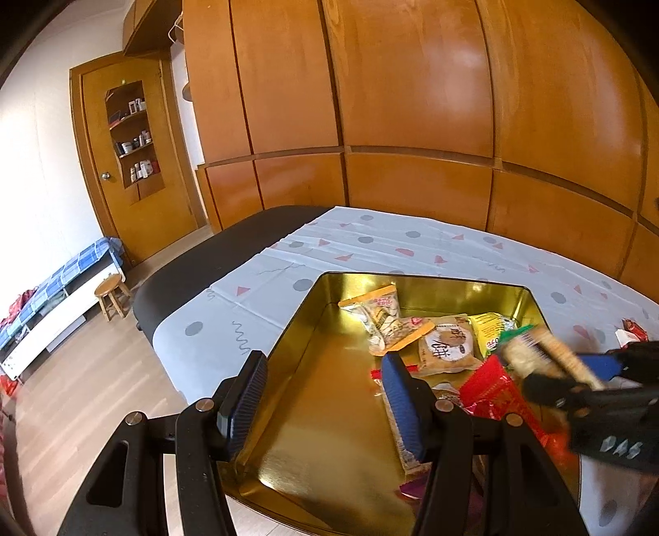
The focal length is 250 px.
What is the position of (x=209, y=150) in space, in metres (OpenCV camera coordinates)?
(-0.504, -0.603, 0.914)

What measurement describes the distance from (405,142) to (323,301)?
428 mm

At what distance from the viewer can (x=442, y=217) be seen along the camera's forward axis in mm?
541

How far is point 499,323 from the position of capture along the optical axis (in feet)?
0.748

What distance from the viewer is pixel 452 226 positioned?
1.642 feet

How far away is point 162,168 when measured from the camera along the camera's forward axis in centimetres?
180.0

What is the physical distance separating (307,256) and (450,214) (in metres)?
0.351

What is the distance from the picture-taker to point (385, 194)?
23.79 inches

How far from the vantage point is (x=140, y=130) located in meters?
2.061

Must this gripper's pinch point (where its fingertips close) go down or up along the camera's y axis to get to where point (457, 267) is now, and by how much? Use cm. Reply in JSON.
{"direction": "up", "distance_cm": 6.8}

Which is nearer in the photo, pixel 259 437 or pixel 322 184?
pixel 259 437

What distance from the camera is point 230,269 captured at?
1.542 ft

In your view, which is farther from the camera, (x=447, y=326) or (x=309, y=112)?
(x=309, y=112)

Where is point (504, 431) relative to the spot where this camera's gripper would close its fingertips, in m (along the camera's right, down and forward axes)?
(0.057, 0.011, -0.075)

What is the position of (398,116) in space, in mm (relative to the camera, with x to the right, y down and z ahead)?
(169, -388, 463)

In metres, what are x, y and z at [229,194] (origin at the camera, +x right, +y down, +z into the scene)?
(-0.412, -0.406, 0.999)

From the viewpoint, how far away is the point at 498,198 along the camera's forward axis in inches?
16.84

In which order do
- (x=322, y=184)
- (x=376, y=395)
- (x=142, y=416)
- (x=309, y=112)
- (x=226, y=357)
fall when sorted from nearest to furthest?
(x=142, y=416) → (x=376, y=395) → (x=226, y=357) → (x=309, y=112) → (x=322, y=184)

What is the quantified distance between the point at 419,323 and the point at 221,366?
0.234 metres

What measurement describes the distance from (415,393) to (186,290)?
17.99 inches

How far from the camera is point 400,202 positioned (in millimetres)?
593

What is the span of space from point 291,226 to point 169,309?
0.342m

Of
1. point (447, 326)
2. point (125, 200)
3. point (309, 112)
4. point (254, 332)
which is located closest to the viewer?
point (447, 326)

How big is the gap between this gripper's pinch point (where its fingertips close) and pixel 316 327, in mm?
185

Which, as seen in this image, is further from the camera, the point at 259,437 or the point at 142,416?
the point at 259,437

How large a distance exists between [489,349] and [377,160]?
517 millimetres

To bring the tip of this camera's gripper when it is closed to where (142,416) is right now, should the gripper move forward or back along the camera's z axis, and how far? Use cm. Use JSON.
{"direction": "back", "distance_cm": 6.9}
